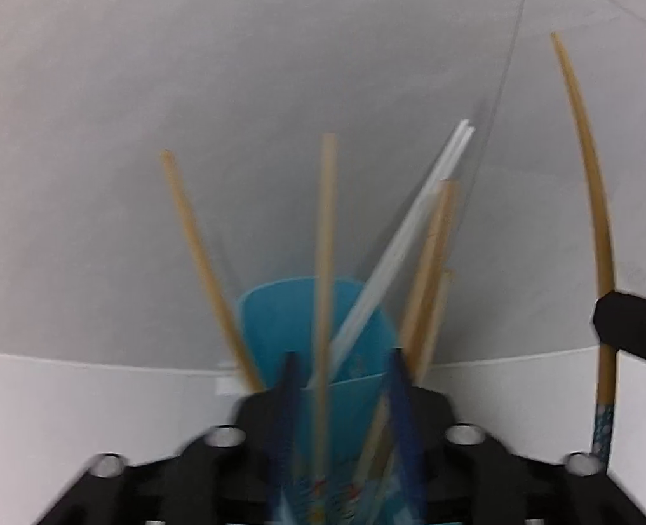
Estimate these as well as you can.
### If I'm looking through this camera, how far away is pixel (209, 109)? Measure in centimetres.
Approximately 18.1 cm

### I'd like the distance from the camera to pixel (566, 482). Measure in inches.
Approximately 2.3 in

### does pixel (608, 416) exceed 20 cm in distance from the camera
No

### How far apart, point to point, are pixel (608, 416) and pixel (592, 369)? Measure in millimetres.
Approximately 321 mm

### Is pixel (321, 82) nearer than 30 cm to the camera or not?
Yes

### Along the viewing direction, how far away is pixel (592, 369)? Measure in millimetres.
Approximately 343 mm

